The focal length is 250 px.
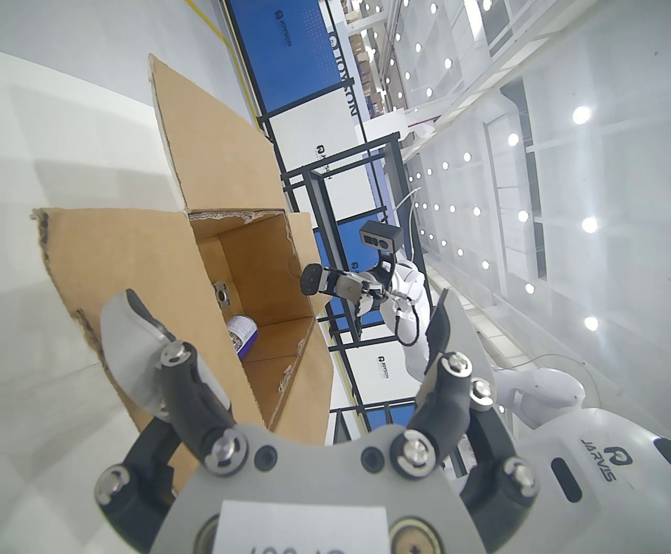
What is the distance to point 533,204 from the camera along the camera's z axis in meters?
4.307

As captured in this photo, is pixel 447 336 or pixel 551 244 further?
pixel 551 244

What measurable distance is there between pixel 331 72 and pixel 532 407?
3.374 meters

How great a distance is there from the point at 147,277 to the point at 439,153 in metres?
7.344

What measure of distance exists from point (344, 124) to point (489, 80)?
10.092 ft

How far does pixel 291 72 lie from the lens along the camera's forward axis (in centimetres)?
271.4

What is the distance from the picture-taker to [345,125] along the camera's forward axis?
281.7cm

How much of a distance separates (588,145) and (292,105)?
3.978 m

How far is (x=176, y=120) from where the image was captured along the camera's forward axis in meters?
0.200

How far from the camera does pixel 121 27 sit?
1161 mm

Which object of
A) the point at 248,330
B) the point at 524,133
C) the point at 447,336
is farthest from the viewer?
the point at 524,133

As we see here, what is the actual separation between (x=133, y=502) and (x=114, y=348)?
0.042 metres

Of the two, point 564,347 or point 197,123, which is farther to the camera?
point 564,347

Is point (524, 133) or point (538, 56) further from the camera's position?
point (524, 133)

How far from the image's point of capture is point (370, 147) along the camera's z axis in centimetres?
86.6

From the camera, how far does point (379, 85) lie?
15.249 ft

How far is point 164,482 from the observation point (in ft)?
0.236

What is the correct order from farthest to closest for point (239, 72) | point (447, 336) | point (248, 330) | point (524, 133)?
point (524, 133) > point (239, 72) > point (248, 330) > point (447, 336)

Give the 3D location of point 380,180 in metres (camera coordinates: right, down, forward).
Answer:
(0.719, -1.224, 3.006)

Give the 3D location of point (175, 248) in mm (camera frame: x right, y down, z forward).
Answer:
(-112, -26, 192)

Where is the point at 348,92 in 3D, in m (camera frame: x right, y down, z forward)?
(0.309, -2.111, 2.730)

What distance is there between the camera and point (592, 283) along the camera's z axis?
12.191 feet

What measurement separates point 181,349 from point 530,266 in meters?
6.346
